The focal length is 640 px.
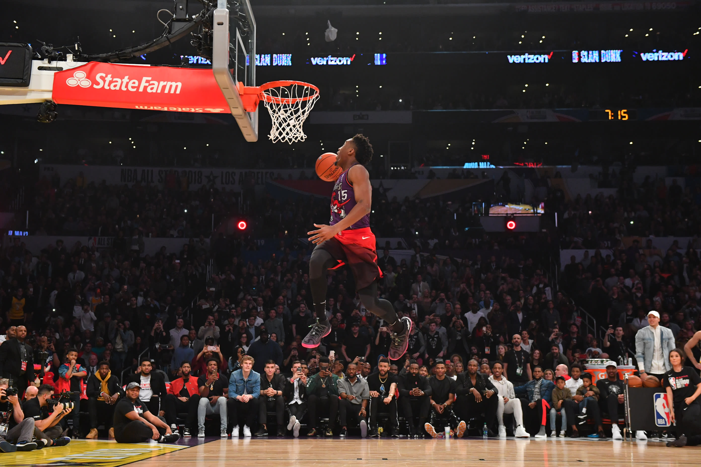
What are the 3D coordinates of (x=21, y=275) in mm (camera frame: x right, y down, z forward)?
(-9392, 1205, 18172)

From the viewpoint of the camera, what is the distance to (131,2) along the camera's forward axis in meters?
28.8

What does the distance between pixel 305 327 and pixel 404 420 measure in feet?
12.3

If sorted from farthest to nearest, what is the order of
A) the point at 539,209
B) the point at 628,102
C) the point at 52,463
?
the point at 628,102 → the point at 539,209 → the point at 52,463

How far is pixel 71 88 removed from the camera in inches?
292

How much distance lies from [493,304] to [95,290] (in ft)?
35.7

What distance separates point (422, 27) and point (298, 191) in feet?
40.7

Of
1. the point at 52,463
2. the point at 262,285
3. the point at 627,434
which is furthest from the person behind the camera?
the point at 262,285

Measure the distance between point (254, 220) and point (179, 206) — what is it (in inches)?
113

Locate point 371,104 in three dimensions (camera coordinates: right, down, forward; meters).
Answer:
(0.97, -5.96, 29.44)

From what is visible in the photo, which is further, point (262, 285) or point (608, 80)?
point (608, 80)

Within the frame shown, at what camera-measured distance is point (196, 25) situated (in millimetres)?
7680

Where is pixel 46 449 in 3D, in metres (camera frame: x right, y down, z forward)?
(-4.63, 3.30, 9.71)

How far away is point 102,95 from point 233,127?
23.2m

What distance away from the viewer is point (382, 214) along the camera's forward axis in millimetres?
23234

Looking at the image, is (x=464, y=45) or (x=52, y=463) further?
(x=464, y=45)

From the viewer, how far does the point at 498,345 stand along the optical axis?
14.3 meters

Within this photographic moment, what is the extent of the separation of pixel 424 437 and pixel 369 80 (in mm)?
22677

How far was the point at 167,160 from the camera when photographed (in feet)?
88.8

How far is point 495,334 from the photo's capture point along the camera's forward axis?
15.5 metres

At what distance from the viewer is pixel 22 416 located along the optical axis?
9789mm

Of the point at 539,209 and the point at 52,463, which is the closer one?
the point at 52,463

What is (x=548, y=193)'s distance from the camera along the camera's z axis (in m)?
24.4
